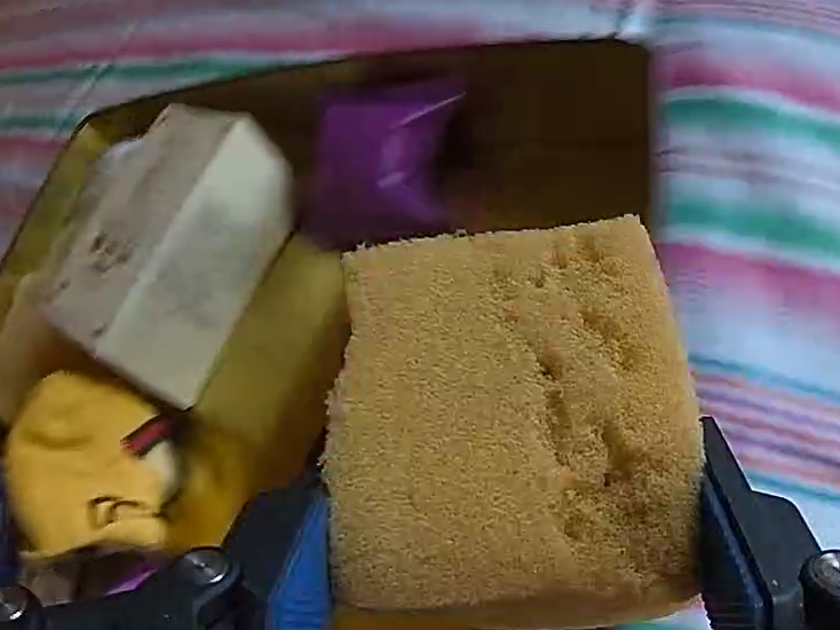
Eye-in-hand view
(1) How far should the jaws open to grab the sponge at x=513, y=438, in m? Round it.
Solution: Around 0.06 m.
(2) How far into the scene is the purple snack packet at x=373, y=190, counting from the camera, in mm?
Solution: Around 230 mm.
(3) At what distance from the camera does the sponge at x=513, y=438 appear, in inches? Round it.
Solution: Around 4 in.
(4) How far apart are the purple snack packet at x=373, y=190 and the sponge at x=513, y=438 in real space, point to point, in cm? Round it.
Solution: Around 14 cm.
